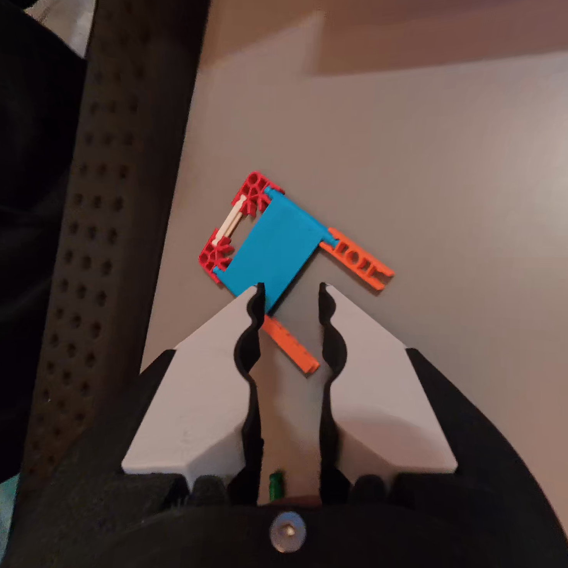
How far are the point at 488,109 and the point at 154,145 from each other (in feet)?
0.61

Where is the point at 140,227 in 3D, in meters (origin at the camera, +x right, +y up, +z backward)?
(-0.094, 0.035, -0.214)

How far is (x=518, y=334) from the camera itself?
11.4 cm

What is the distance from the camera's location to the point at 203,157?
213mm

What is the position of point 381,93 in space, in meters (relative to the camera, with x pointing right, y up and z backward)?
(0.047, 0.088, -0.156)

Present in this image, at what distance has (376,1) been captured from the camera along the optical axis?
6.47 inches

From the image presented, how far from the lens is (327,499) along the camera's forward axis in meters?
0.14

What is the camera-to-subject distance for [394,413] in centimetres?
7.0

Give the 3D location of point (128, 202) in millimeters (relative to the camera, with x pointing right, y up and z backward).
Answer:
(-102, 51, -215)

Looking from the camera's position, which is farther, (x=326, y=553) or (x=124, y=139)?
(x=124, y=139)

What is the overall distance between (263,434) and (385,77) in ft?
0.62

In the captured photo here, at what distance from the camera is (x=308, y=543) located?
44 mm

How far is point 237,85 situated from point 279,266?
12.0 cm

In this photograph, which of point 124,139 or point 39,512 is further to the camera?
point 124,139

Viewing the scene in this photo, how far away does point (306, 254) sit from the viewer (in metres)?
0.16

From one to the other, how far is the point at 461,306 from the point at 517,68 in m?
0.10

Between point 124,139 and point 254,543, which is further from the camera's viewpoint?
point 124,139

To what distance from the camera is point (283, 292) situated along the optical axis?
16.2 cm

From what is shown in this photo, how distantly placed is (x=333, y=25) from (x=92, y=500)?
0.716 ft

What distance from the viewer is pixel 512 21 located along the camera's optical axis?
13.2 cm

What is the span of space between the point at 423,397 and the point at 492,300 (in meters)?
0.07
